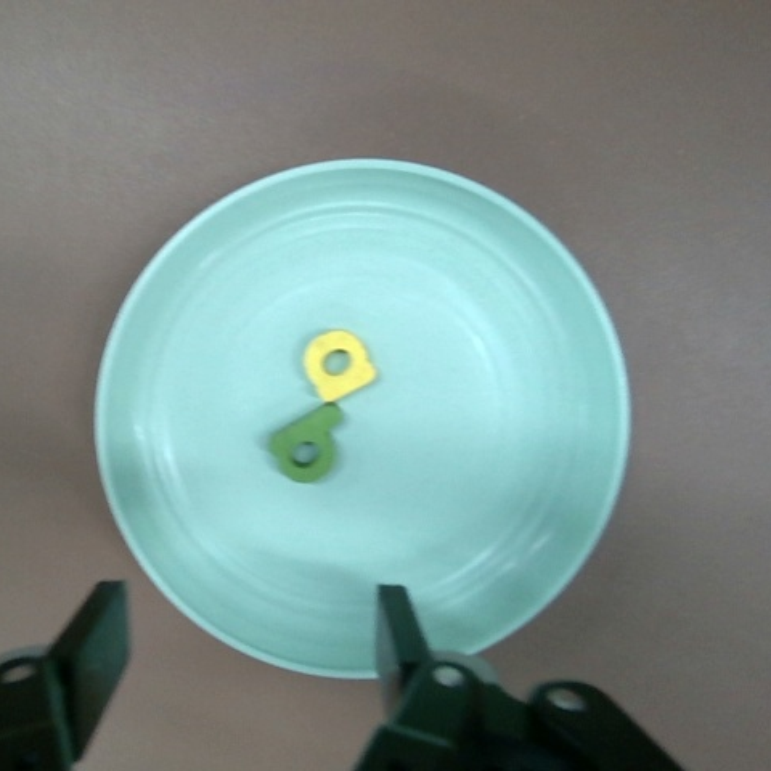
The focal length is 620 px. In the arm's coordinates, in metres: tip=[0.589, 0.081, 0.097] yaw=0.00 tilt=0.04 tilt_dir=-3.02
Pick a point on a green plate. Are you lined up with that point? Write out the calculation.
Green plate: pixel (469, 490)
Spot straight below the gripper: (277, 505)
Offset right in the image ~ 0.078 m
Offset up in the image ~ 0.006 m
Image right, in the arm's axes = (cos(yaw), sin(yaw)) = (cos(0.00), sin(0.00)) = (1.000, 0.000)
Image up, in the arm's axes = (-sin(yaw), cos(yaw)) = (0.000, 1.000)
Move = offset right * image right + offset up * image up = 0.078 * (1.000, 0.000) + 0.006 * (0.000, 1.000) = (0.078, 0.006) m
New position = tip + move = (0.589, 0.081) + (0.078, 0.006) = (0.667, 0.087) m
Distance to move = sqrt(0.078**2 + 0.006**2) = 0.078 m
Lined up (within 0.02 m)? 0.078 >= 0.02, so no
